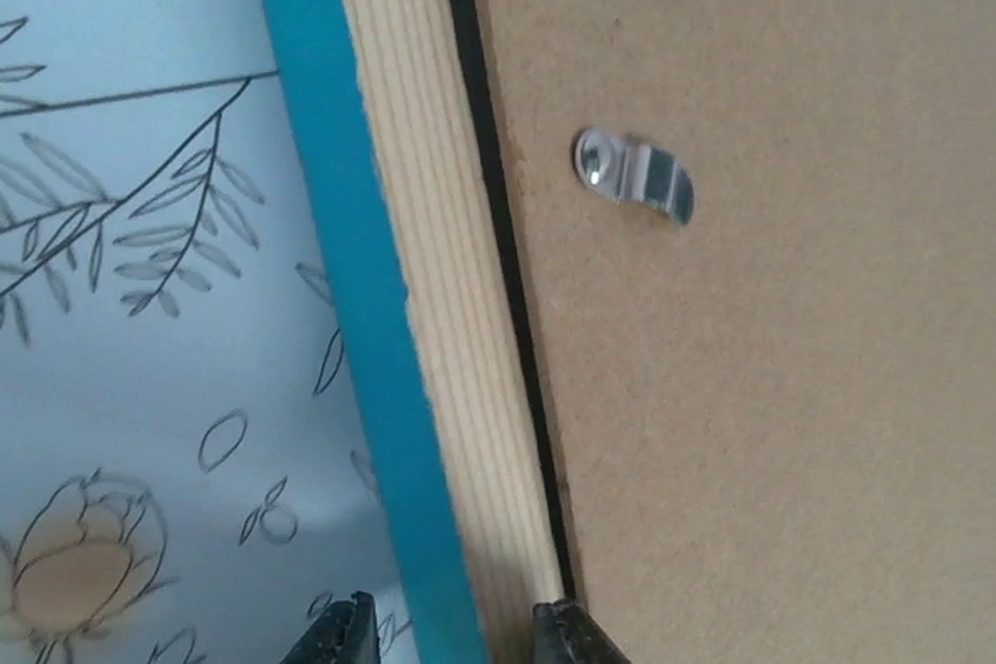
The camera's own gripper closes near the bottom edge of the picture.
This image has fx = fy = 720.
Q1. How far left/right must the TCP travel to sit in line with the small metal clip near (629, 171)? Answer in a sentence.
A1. The left/right gap between the gripper fingers and the small metal clip near (629, 171) measures 2.9 centimeters to the right.

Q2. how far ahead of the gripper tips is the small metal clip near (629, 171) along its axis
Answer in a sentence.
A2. Looking down the gripper's axis, the fingertips are behind the small metal clip near (629, 171) by 5.0 centimeters.

